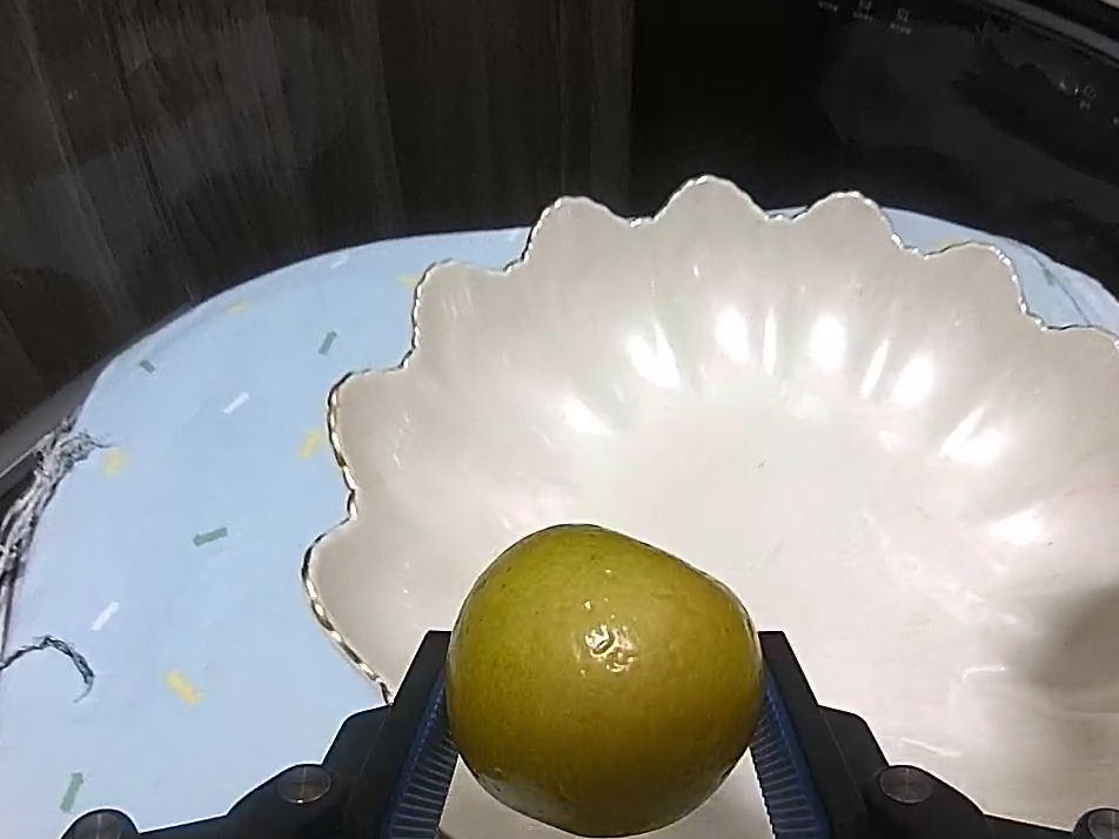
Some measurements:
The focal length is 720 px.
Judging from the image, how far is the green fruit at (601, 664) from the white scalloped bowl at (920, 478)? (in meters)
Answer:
My estimate is 0.218 m.
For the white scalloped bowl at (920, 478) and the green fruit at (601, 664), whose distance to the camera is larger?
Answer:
The white scalloped bowl is further.
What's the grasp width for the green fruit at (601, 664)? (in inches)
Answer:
1.7 in
